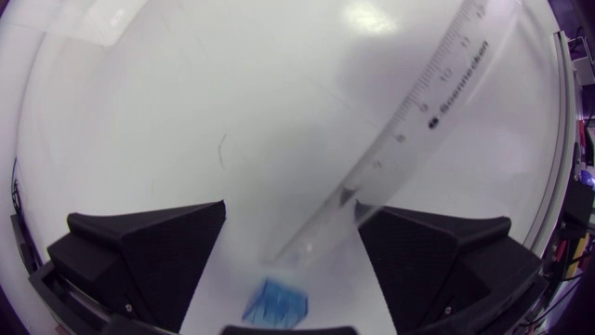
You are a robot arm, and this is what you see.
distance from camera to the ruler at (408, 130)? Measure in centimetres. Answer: 11.3 cm
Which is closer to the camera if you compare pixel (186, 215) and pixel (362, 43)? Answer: Pixel (186, 215)
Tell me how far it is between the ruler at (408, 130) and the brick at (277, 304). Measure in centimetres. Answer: 14.3 cm
